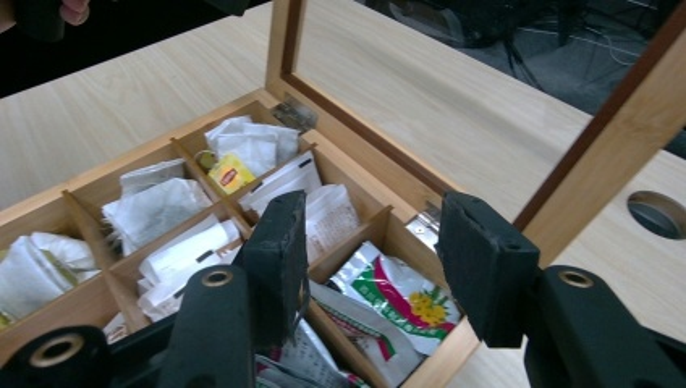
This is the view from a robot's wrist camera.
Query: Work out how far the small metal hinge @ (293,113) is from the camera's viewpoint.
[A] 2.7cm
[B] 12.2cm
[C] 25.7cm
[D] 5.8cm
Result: [C]
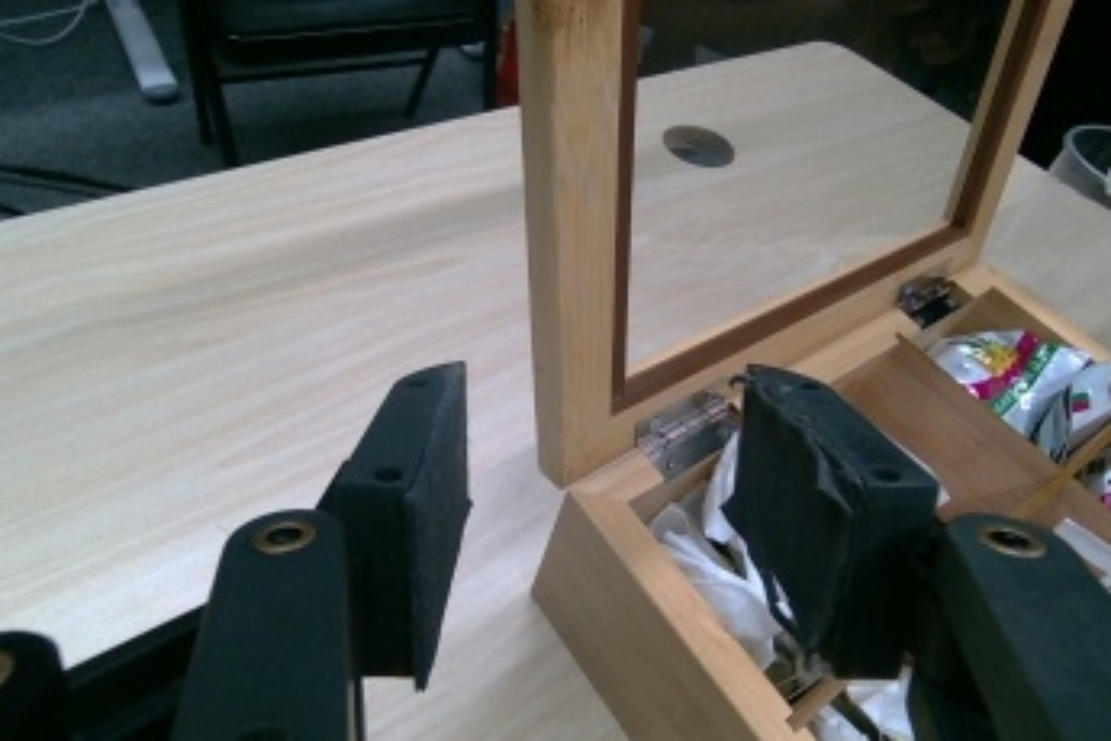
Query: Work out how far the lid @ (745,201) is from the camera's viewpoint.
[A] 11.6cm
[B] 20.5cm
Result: [B]
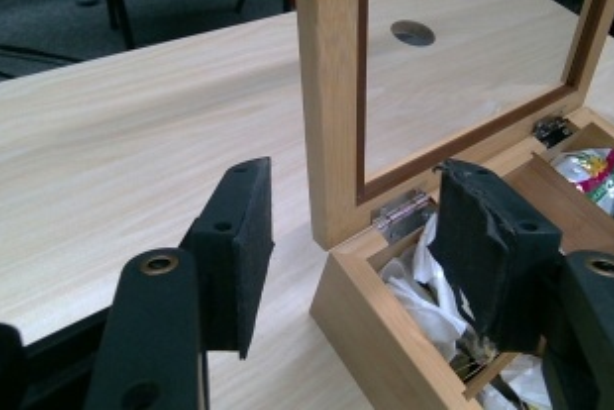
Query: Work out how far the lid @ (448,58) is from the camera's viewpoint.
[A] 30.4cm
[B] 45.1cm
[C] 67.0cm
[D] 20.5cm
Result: [D]
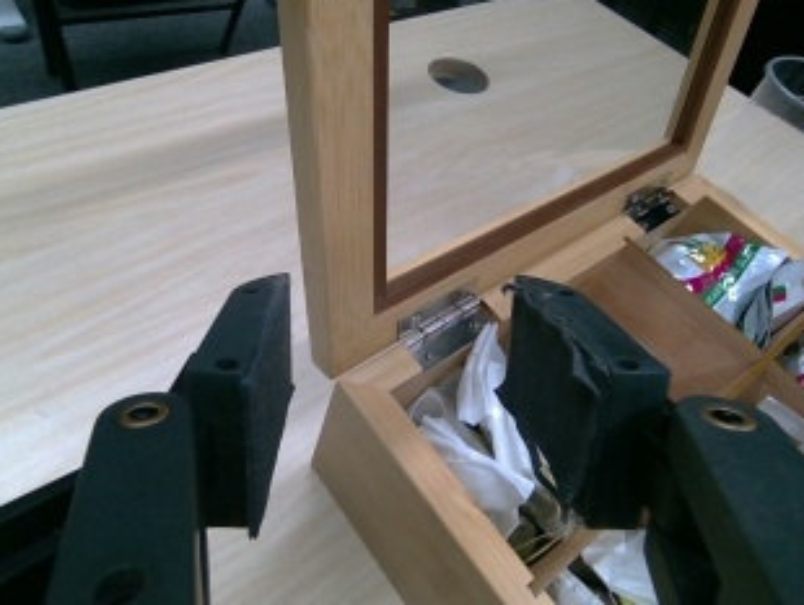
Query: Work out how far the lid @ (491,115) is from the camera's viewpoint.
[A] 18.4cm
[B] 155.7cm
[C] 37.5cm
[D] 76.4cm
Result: [A]
